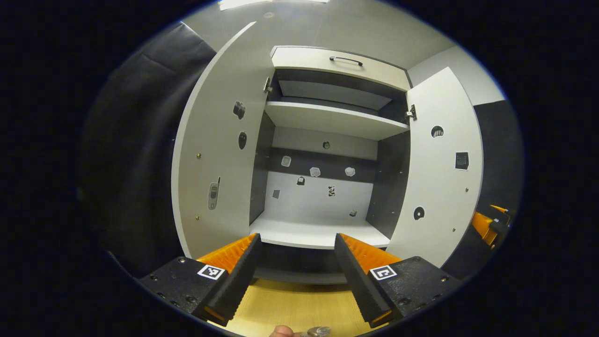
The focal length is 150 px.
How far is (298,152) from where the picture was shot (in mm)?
641

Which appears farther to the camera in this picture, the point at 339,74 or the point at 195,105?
the point at 339,74

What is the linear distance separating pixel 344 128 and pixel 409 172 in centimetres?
30.1

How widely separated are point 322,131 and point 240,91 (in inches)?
17.94

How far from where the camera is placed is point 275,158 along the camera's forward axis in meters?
0.647

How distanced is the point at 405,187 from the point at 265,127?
509 mm

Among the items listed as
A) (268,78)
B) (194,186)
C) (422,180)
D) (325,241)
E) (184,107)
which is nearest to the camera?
(194,186)

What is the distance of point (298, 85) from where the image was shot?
0.519 meters

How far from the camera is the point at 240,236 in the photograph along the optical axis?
1.022 feet

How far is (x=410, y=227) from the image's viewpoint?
0.289 m

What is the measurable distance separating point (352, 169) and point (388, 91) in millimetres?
408

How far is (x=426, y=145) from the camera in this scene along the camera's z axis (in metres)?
0.293

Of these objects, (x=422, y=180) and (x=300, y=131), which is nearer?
(x=422, y=180)

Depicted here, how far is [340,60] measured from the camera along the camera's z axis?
14.22 inches

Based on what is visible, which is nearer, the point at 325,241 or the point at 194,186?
the point at 194,186

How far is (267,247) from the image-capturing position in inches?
22.10

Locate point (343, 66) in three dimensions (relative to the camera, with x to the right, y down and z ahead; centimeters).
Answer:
(14.4, -38.9, 36.2)

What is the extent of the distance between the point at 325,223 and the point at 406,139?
46.4 centimetres

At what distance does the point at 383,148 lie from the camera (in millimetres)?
565

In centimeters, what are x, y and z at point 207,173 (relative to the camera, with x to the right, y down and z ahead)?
(-13.0, 0.5, 18.2)

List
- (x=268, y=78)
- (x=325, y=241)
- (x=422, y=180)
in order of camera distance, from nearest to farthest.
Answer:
(x=422, y=180) < (x=268, y=78) < (x=325, y=241)

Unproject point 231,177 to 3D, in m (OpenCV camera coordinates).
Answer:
(-0.127, 0.014, 0.262)

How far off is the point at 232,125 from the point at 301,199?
487mm
